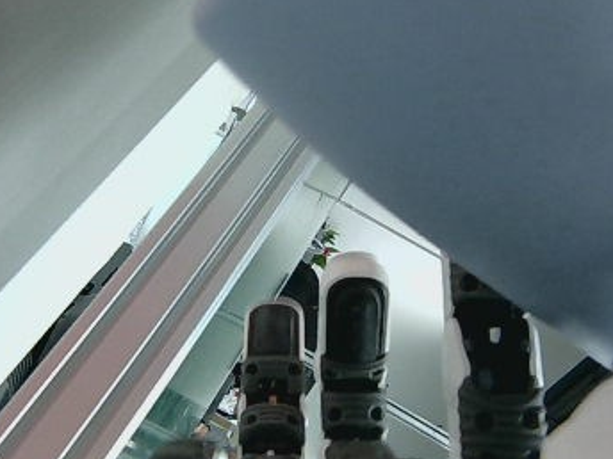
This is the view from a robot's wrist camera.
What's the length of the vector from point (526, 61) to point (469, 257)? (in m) My estimate is 0.031 meters.
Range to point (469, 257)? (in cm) 12.5 centimeters, roughly.
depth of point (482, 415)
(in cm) Estimated at 17.9 centimeters.
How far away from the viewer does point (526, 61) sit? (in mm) About 109 millimeters.
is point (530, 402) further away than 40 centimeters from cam no
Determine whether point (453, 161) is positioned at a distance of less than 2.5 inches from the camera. no
